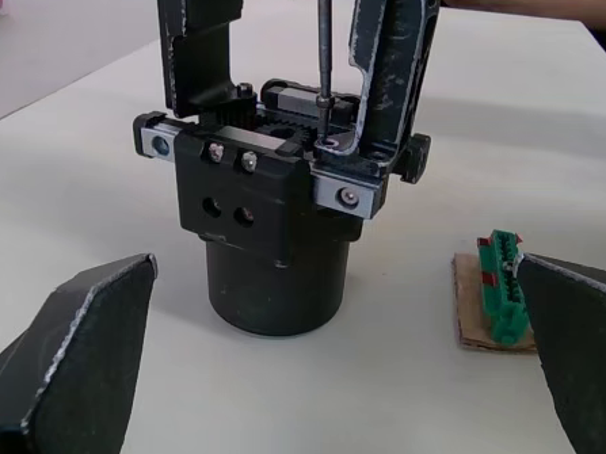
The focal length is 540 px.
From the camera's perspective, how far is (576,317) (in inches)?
3.19

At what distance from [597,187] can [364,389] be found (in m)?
0.19

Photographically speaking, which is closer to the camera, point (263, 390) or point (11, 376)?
point (11, 376)

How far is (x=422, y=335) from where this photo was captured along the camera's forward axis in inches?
7.13

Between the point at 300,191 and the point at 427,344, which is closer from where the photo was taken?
the point at 300,191

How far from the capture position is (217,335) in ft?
0.58

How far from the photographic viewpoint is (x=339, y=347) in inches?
6.88

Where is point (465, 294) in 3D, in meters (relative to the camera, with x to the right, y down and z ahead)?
(0.059, 0.025, 0.192)

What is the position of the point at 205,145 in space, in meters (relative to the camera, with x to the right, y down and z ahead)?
(-0.025, -0.021, 0.136)

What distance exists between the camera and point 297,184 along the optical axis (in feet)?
0.43

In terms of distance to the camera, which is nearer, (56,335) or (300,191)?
(56,335)

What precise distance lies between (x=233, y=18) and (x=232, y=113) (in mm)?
28

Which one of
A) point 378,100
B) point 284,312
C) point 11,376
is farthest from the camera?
point 284,312

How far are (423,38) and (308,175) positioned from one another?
4.2 cm

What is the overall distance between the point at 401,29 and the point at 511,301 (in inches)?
3.89

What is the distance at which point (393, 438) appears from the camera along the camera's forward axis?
0.479ft

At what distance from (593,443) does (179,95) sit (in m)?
0.13

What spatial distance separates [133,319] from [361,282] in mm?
126

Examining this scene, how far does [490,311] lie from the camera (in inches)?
6.83

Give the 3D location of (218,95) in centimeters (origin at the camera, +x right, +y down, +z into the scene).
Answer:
(-2.6, -4.1, 16.4)

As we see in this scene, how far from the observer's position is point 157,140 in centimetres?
15.7

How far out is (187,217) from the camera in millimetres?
150

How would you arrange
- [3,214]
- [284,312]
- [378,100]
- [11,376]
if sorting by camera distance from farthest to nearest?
[3,214] → [284,312] → [378,100] → [11,376]
